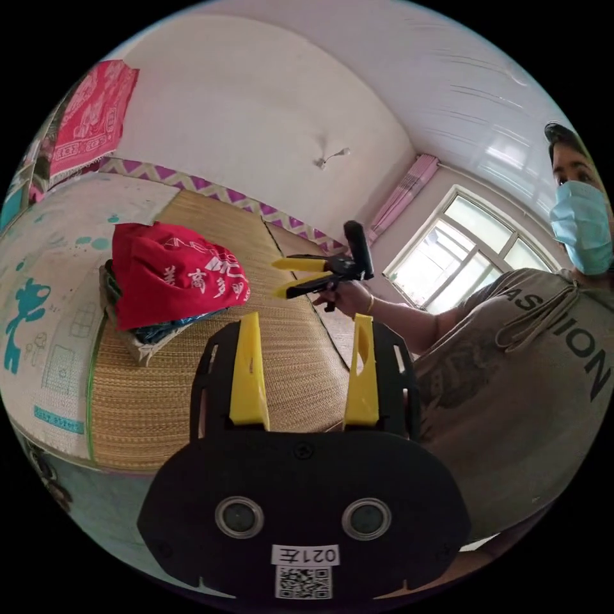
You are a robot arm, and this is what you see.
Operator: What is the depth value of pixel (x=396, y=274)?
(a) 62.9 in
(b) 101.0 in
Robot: (b) 101.0 in
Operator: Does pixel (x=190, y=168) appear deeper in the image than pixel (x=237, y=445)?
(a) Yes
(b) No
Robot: (a) Yes
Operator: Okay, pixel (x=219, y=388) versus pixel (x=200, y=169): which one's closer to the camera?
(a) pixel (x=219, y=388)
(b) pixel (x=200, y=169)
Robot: (a) pixel (x=219, y=388)
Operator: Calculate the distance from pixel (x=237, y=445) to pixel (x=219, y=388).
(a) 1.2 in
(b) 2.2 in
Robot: (a) 1.2 in
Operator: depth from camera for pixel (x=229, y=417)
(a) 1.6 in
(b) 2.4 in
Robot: (b) 2.4 in
